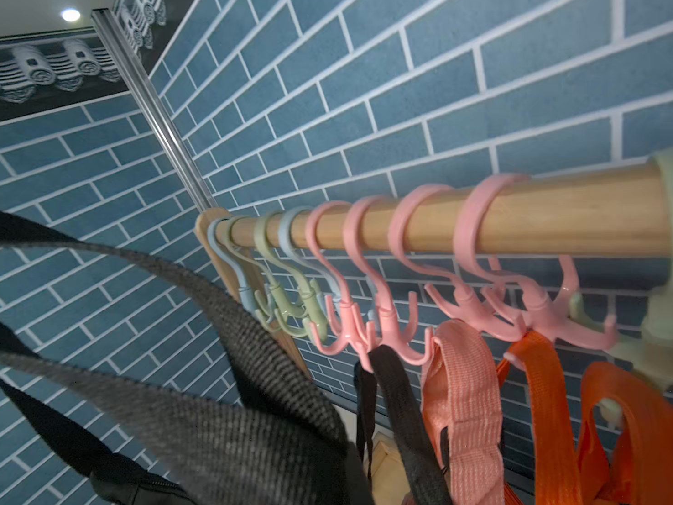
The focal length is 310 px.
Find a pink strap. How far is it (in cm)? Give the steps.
Position in the image: (459, 378)
Endpoints: (427, 433), (500, 430)
Apparent size = √((500 - 427)² + (433 - 430)²) = 73 px
Real size ≈ 4.8 cm
Distance from the camera = focal length × real size / apparent size = 310 × 4.8 / 73 = 20.4 cm
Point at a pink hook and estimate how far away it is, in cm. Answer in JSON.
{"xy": [471, 311], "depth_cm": 20.4}
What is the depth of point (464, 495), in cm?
20.6
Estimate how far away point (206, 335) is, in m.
0.755
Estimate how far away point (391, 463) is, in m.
0.626
